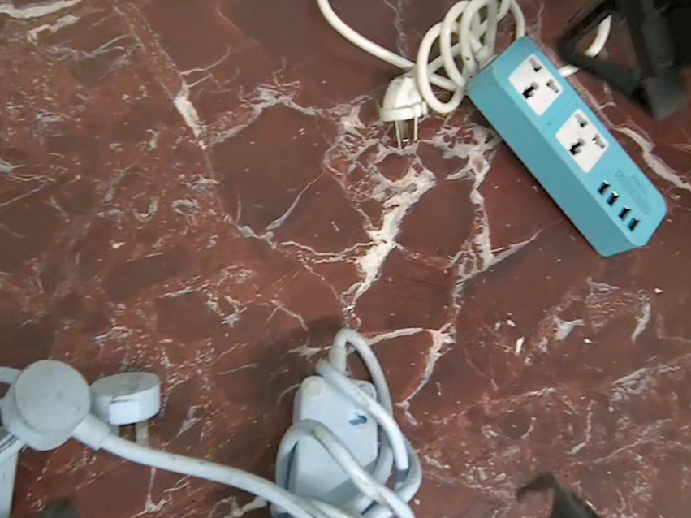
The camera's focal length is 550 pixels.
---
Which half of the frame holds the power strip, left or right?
Right.
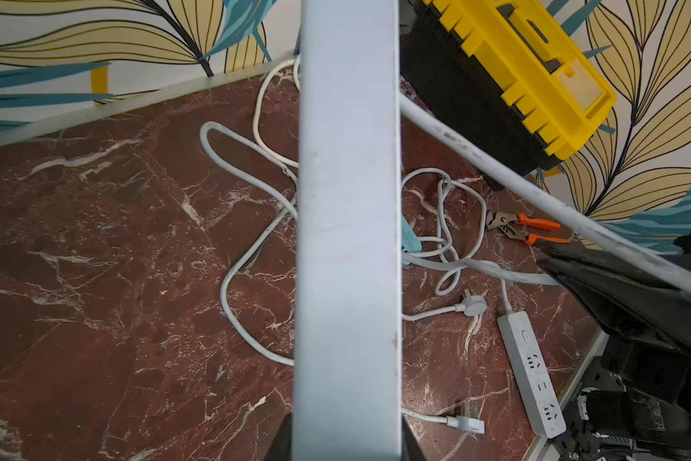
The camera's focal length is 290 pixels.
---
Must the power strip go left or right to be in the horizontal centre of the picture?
Left.
